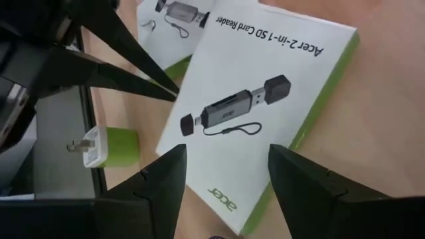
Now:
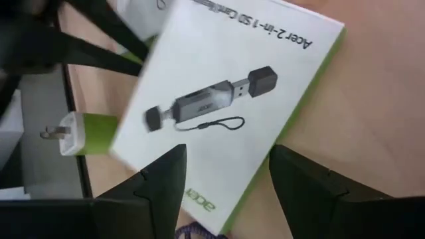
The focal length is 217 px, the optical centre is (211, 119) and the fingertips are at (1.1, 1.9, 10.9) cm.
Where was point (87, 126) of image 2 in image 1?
[110, 140]
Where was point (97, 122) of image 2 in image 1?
[119, 136]
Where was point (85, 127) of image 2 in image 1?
[108, 140]
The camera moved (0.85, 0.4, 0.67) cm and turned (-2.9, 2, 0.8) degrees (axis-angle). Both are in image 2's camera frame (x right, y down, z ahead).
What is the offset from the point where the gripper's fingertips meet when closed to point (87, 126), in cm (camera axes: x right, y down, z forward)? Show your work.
Match in image 1: (110, 140)
Lens distortion: small
Corrected for the turn = (110, 140) rotated by (2.9, -2, -0.8) degrees = (101, 131)
Shift in x = 101 − 87 = 14 px
Pixels from centre = 101 − 211 = -110 px
Depth = (focal length × move right − pixels from centre × move ahead) ÷ shift = (217 × 0.85 − (-110) × 0.67) ÷ 14 = (184.45 − (-73.7)) ÷ 14 = 258.15 ÷ 14 = 18.4 cm
Right of the camera ≈ -10.7 cm
Down from the camera ≈ 0.6 cm
Offset = (right, down, depth) − fingertips = (-10.7, 0.6, 18.4) − (1.1, 1.9, 10.9) = (-11.8, -1.3, 7.5) cm
Is that point where the fingertips would close? no
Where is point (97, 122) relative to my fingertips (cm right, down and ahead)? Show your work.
Match in image 1: (119, 136)
Lens distortion: small
Corrected for the turn = (119, 136) rotated by (2.9, -2, -0.8) degrees = (110, 127)
Shift in x = 110 − 97 = 13 px
Pixels from centre = 110 − 211 = -101 px
Depth = (focal length × move right − pixels from centre × move ahead) ÷ shift = (217 × 0.85 − (-101) × 0.67) ÷ 13 = (184.45 − (-67.67)) ÷ 13 = 252.12 ÷ 13 = 19.4 cm
Right of the camera = (x − centre x) × depth ÷ focal length = (97 − 211) × 19.4 ÷ 217 = -10.2 cm
Down from the camera = (y − centre y) × depth ÷ focal length = (122 − 119) × 19.4 ÷ 217 = 0.3 cm
Offset = (right, down, depth) − fingertips = (-10.2, 0.3, 19.4) − (1.1, 1.9, 10.9) = (-11.3, -1.6, 8.5) cm
Is that point where the fingertips would close? no
